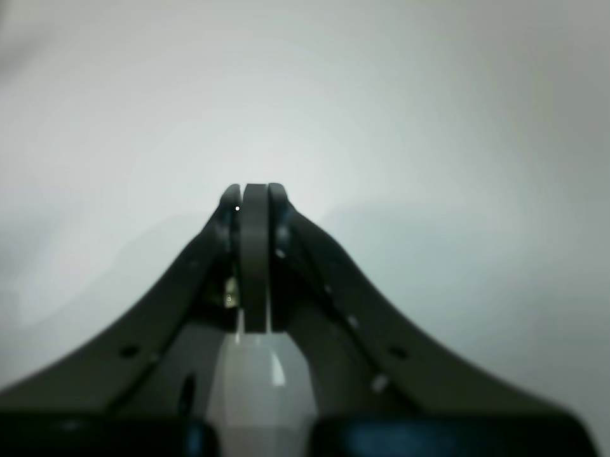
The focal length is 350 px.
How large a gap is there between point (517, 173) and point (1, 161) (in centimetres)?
21.5

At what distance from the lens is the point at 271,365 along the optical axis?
13.2cm

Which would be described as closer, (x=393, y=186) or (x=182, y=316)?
(x=182, y=316)

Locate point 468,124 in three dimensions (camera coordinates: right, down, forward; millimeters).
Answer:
(72, -46, 159)

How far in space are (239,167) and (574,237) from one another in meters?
0.147

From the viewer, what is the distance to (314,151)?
14.8 centimetres

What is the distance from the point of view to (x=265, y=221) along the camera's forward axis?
91mm

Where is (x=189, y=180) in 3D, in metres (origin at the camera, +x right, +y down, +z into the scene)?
(-0.047, -0.020, 0.139)

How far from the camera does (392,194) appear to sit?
150 mm

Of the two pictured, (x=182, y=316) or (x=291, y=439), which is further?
(x=291, y=439)

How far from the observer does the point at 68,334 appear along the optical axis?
4.88 inches

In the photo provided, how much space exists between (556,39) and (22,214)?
24.8 centimetres

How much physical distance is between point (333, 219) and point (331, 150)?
30mm

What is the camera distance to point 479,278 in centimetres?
14.9

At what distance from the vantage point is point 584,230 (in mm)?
158

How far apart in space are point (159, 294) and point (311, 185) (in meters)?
0.089

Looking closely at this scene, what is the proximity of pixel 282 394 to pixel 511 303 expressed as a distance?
0.329 ft

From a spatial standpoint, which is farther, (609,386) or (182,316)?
(609,386)

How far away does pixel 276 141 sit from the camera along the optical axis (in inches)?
5.77

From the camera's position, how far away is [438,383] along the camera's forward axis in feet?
0.171

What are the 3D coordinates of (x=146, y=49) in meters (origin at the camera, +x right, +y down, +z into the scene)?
(-0.068, -0.077, 0.145)
